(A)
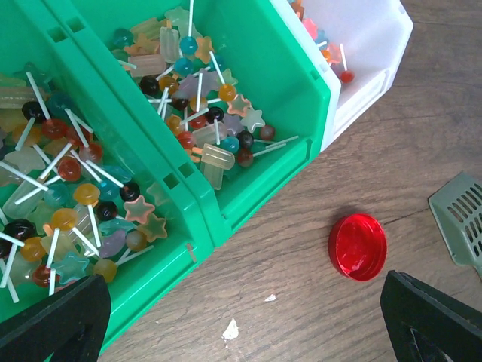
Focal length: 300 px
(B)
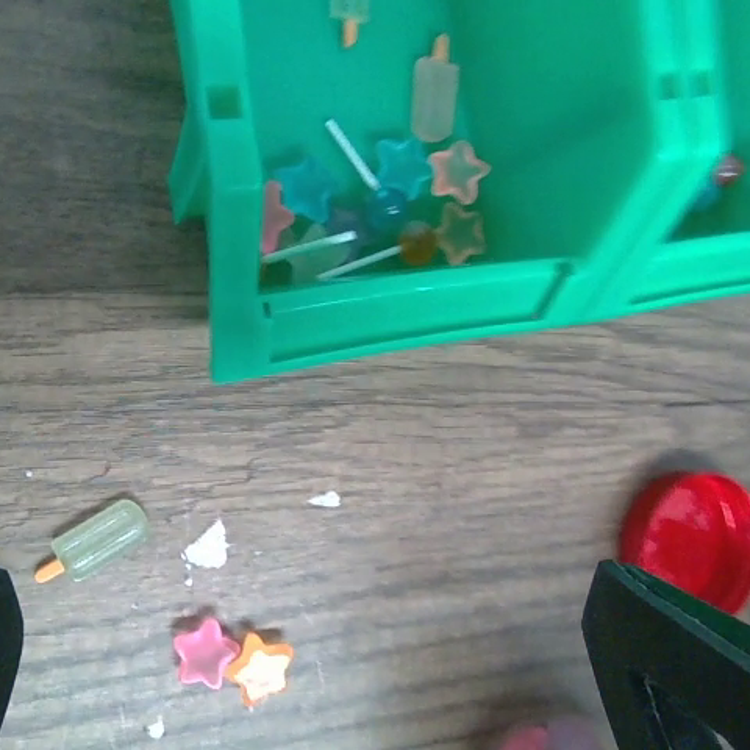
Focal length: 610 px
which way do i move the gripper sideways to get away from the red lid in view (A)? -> left
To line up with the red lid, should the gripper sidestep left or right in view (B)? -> right
